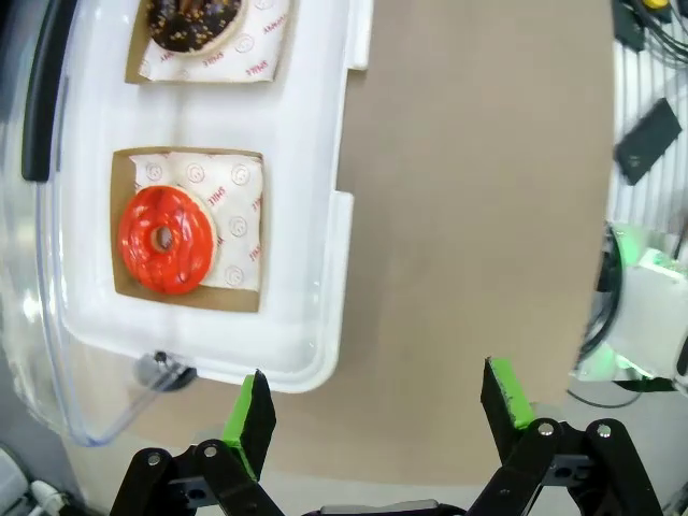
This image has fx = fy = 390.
Q: Give me the direct distance from the red donut @ [165, 240] to pixel [392, 155]. Measure in cm.
A: 20.7
Q: Which is closer to the camera if you compare pixel [242, 481] and the red donut @ [165, 240]?
A: pixel [242, 481]
Q: How far is pixel [253, 490] located from pixel [210, 381]? Measure in cm.
A: 31.6
Q: Camera-to-pixel [76, 457] range? Measure in cm.
A: 155.0
Q: how far pixel [242, 481] from pixel [438, 290]
Measure in cm.
A: 27.7
